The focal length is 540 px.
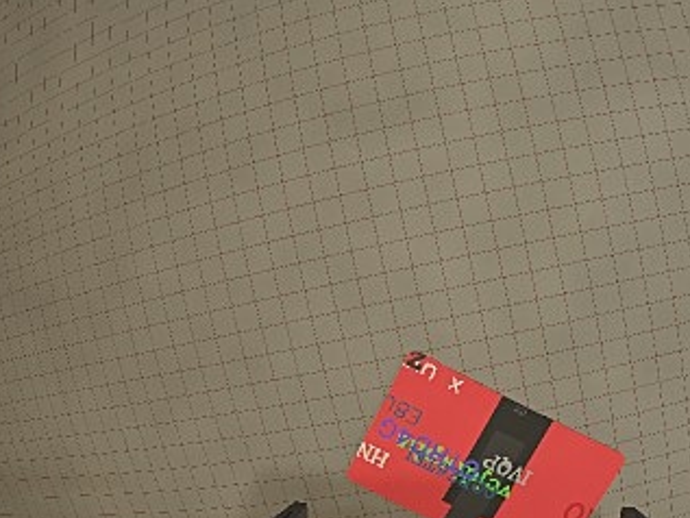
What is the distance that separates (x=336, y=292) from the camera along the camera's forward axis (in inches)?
7.15

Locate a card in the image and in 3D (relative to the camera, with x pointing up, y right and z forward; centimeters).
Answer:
(482,462), at (-7.0, 4.5, 17.2)

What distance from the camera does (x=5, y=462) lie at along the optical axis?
0.736 feet

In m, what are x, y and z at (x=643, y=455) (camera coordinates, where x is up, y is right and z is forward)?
(-0.070, 0.102, 0.159)

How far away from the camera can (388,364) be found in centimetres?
17.8

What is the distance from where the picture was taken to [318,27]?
0.180 metres

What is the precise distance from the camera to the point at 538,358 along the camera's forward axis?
16.7cm

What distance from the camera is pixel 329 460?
18.5cm

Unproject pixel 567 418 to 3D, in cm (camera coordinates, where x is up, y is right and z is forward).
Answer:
(-5.4, 7.4, 16.5)

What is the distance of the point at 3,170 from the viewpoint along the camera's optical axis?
21.6cm

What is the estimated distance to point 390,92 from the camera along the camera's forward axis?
0.175m
